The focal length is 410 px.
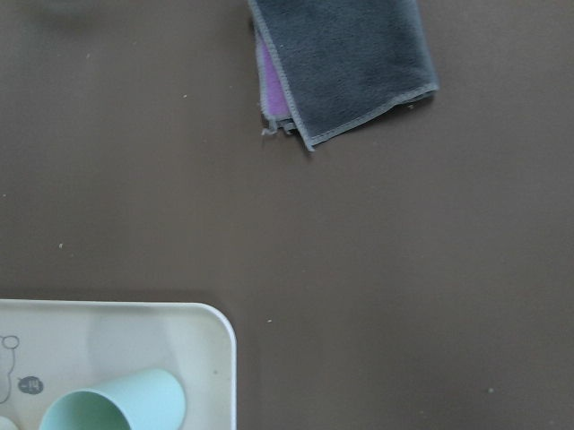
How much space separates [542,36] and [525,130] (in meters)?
0.068

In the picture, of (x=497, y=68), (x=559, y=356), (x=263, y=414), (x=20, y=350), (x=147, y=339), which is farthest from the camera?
(x=20, y=350)

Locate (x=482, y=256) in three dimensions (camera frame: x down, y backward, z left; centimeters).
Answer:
(3.0, -29.2, -13.6)

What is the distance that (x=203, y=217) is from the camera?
0.345 metres

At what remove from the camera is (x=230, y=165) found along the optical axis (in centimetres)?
34.2

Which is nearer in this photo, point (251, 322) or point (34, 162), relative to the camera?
point (251, 322)

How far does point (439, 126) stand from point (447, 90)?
27 millimetres

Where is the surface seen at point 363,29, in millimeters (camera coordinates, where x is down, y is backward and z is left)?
(-139, -312, -57)

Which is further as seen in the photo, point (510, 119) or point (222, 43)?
point (222, 43)

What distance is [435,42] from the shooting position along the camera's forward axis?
0.309 metres

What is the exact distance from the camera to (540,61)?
11.43 inches

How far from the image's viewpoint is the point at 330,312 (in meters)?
0.315

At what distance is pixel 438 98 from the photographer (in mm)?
306

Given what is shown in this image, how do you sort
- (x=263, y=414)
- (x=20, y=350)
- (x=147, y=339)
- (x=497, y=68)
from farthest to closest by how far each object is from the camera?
1. (x=20, y=350)
2. (x=147, y=339)
3. (x=263, y=414)
4. (x=497, y=68)

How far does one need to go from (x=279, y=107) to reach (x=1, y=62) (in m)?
0.296

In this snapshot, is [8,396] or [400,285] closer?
[400,285]

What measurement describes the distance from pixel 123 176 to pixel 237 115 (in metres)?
0.116

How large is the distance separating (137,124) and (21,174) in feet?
0.428

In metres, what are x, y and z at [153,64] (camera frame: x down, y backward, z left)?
(-0.132, -0.366, 0.119)

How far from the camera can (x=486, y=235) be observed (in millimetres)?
292

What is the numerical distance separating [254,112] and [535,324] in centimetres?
25.9

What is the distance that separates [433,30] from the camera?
310 mm

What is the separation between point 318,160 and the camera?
0.325m
